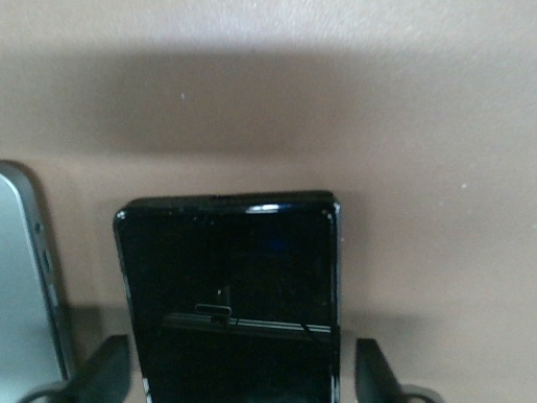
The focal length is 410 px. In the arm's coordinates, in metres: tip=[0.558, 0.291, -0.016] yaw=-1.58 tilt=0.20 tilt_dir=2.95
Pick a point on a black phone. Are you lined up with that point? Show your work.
Black phone: at (230, 305)
Going straight down, the gripper lands at: (247, 349)
Gap right in the picture ≈ -0.002 m
Gap up in the picture ≈ 0.035 m
Picture right, in the arm's axes = (cos(yaw), sin(yaw)) = (cos(-1.58), sin(-1.58)) = (-0.009, -1.000)
Picture up, in the arm's axes = (-sin(yaw), cos(yaw)) = (1.000, -0.009)
Move = gap right × picture right + gap up × picture up = -0.002 × (-0.009, -1.000) + 0.035 × (1.000, -0.009) = (0.035, 0.002) m
Goal = tip + move = (0.558, 0.291) + (0.035, 0.002) = (0.593, 0.293) m
Distance to move = √(0.035² + 0.002²) = 0.035 m
Lined up (within 0.02 m)? 0.035 ≥ 0.02, so no
